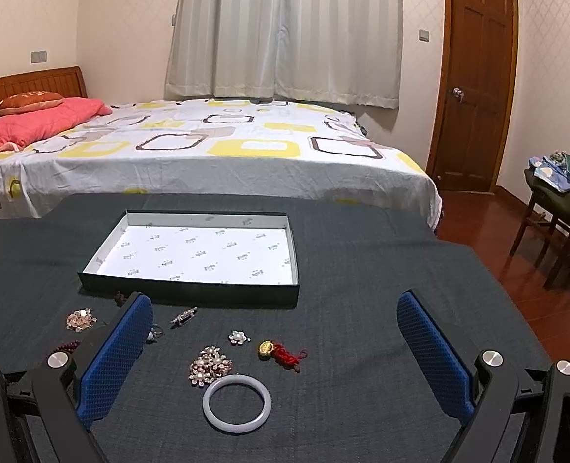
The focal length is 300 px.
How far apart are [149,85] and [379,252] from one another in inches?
84.12

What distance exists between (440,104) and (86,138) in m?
2.32

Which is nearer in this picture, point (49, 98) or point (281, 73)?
point (49, 98)

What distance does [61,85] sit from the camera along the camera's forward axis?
1.59m

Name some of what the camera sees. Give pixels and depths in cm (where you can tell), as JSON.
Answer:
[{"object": "pearl brooch", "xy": [210, 364], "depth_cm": 30.2}, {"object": "white bangle", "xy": [237, 405]}, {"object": "door", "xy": [477, 77], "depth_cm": 180.5}]

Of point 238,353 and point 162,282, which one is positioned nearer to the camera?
point 238,353

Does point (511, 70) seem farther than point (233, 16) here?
Yes

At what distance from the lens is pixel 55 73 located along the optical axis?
1.50 meters

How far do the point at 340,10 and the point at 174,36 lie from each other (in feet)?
3.82

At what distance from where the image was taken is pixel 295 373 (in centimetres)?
31.0

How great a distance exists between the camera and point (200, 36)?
1694 mm

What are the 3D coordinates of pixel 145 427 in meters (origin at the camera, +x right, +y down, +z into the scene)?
(-0.134, 0.197, 0.228)

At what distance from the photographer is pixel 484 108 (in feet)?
6.34

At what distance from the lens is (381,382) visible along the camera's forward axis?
0.976 ft

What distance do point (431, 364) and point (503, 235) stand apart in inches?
85.98

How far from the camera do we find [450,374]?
0.07m

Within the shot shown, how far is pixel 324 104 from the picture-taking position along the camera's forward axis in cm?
193.5

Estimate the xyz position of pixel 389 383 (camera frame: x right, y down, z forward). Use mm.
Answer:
(118, 172, 296)
